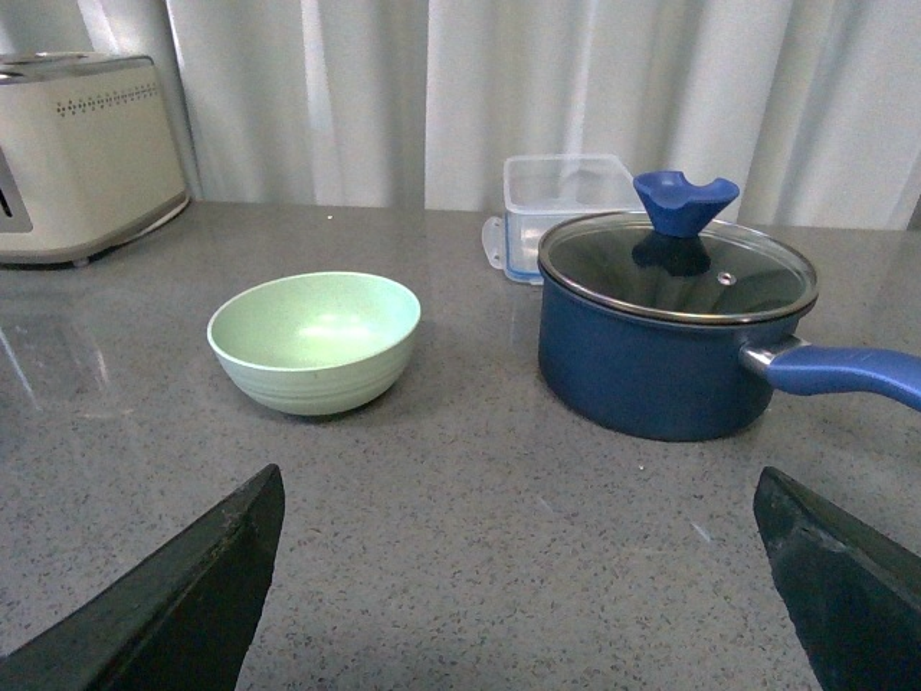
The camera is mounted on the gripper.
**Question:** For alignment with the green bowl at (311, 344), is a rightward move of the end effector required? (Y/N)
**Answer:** N

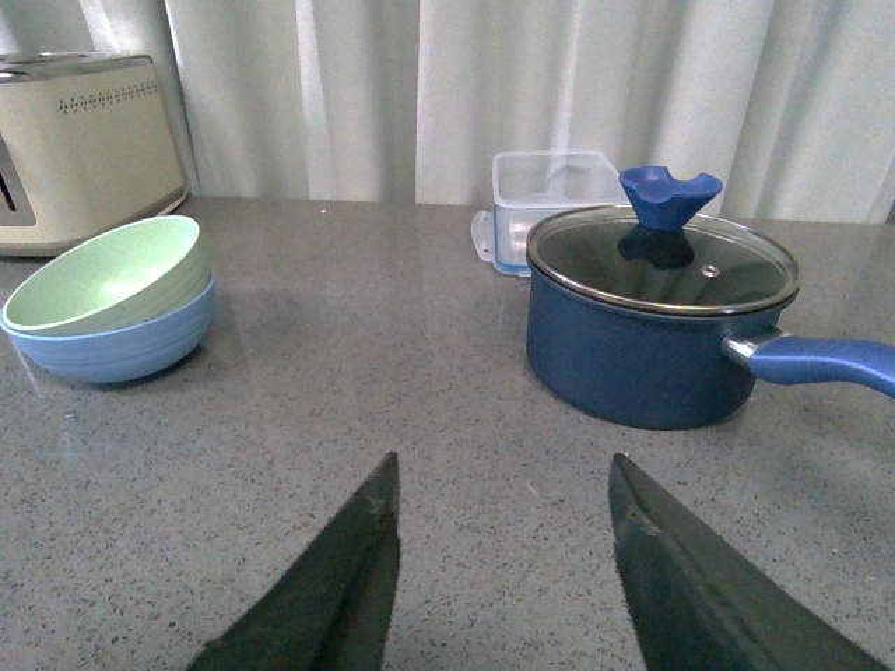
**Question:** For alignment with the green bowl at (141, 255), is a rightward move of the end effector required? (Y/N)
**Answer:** N

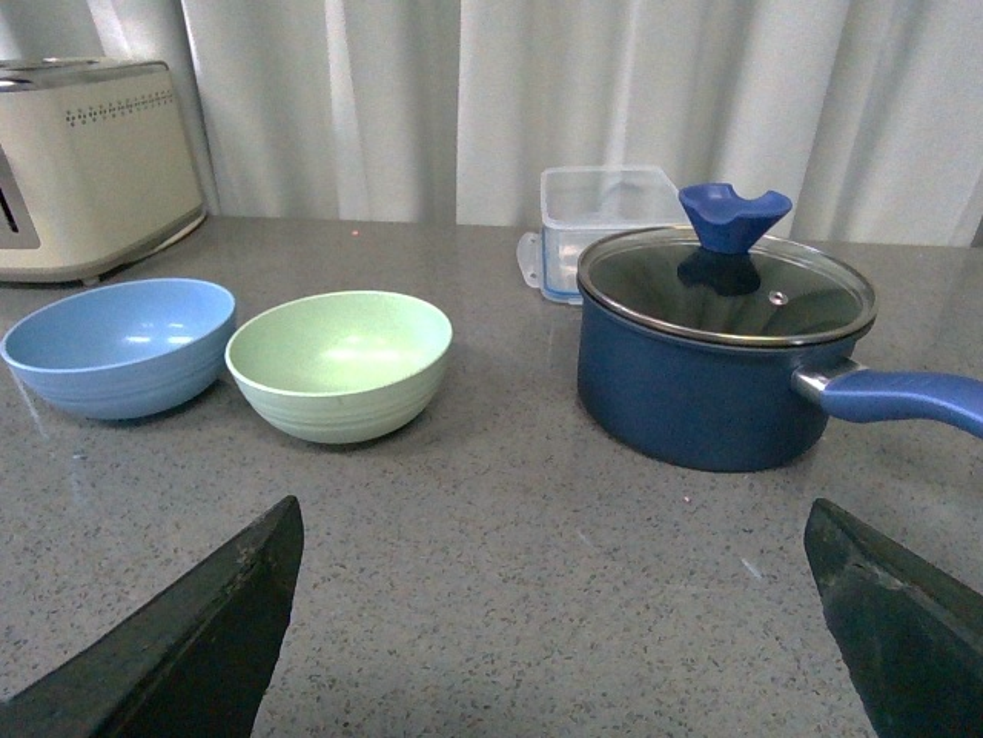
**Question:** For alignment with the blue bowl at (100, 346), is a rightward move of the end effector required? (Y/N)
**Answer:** N

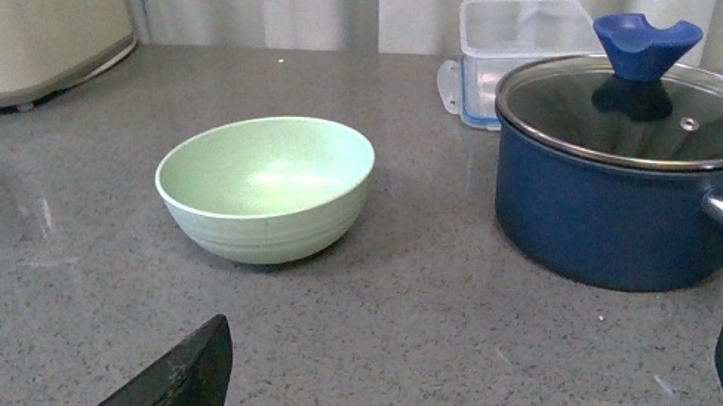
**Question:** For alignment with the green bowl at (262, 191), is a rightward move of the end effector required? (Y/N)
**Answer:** N

